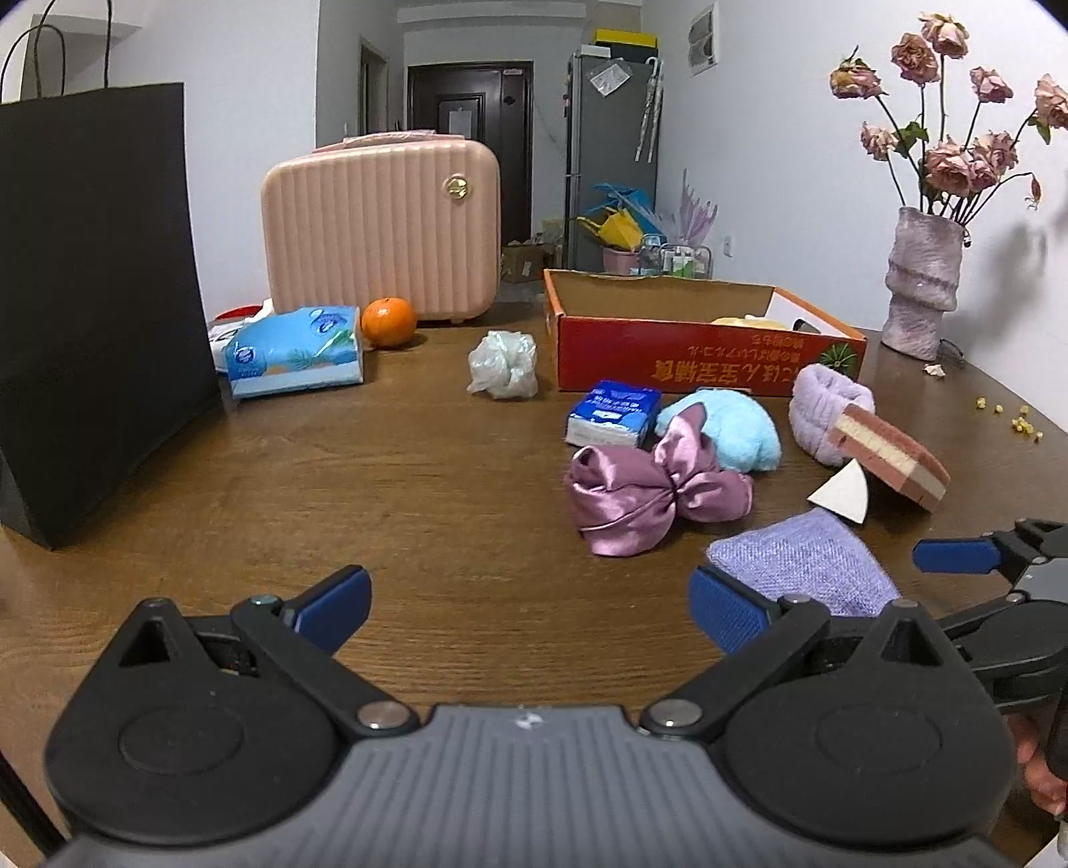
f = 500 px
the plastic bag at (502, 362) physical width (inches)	2.2
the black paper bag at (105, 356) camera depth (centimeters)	28.0
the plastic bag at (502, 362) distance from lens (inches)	16.3
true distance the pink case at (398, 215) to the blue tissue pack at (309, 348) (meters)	0.220
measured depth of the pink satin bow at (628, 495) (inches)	10.1
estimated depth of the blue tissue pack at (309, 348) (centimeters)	42.7
